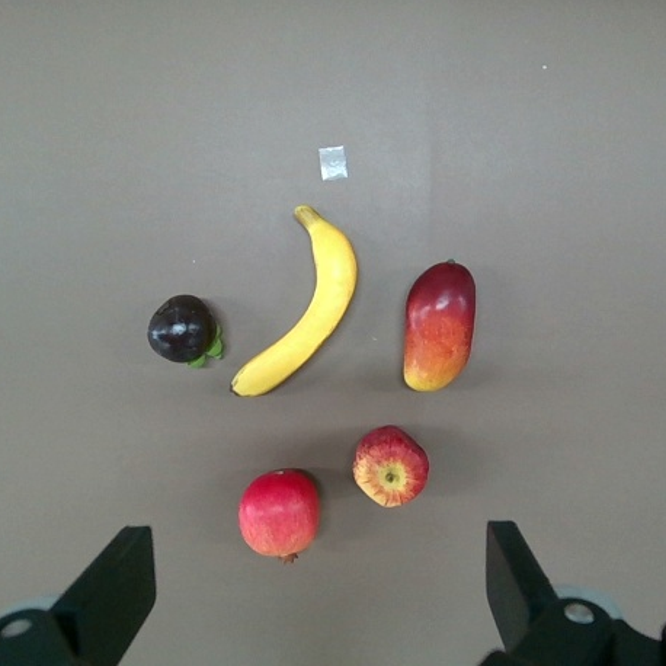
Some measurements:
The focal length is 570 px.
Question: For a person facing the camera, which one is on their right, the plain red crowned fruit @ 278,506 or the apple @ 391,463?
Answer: the plain red crowned fruit

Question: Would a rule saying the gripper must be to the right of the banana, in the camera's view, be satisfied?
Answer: yes

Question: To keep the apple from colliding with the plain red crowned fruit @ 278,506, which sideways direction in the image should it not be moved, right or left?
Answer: left

